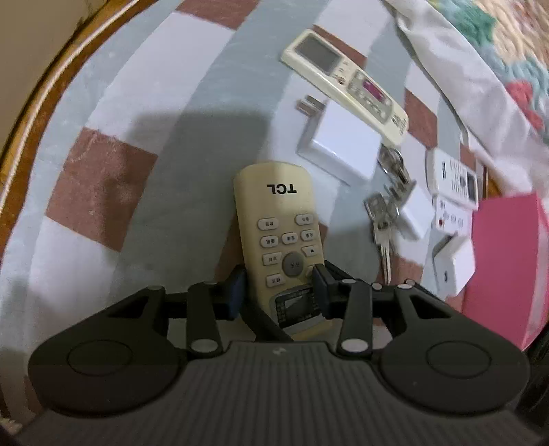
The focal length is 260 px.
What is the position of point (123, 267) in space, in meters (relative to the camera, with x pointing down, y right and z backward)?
(0.034, -0.099, -0.145)

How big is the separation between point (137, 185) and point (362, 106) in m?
0.195

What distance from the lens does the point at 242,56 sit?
0.191 m

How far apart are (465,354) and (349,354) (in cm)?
3.3

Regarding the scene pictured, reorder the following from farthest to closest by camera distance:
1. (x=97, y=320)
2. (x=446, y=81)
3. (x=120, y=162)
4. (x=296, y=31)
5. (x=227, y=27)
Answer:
1. (x=446, y=81)
2. (x=296, y=31)
3. (x=227, y=27)
4. (x=120, y=162)
5. (x=97, y=320)

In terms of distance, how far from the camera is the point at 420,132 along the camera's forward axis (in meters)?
0.267

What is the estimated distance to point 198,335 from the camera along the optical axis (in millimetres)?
66

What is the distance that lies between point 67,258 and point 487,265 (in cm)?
44.3

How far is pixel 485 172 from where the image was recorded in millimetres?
340

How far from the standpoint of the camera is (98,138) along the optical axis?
0.145 meters

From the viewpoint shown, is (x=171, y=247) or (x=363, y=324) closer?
(x=363, y=324)

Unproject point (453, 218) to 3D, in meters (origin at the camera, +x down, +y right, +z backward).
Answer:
(0.005, 0.220, -0.267)

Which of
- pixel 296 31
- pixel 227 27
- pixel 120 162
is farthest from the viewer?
pixel 296 31

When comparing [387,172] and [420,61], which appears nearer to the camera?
[387,172]

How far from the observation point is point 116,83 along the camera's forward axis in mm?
151

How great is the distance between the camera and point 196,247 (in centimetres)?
16.4

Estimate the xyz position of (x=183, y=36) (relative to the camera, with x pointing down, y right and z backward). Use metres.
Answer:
(-0.151, -0.079, -0.173)

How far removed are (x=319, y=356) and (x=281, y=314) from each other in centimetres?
9.4

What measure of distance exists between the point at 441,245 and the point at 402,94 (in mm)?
187

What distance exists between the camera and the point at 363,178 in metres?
0.192

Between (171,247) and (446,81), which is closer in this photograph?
(171,247)

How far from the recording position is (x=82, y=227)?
13.6cm

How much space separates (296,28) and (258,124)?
0.129 metres
